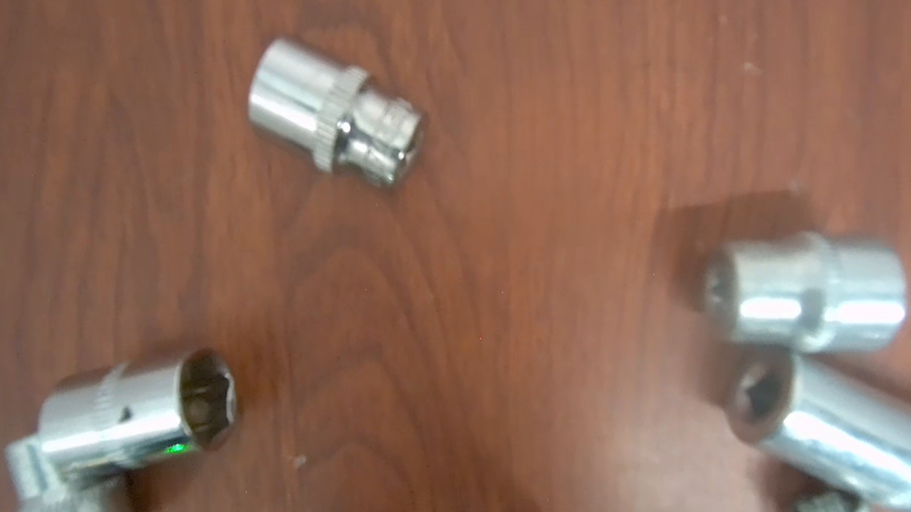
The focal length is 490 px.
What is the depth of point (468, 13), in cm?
8.8
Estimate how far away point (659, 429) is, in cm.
9.4
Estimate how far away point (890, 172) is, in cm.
8.8
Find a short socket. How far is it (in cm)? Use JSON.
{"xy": [316, 105], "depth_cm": 7.7}
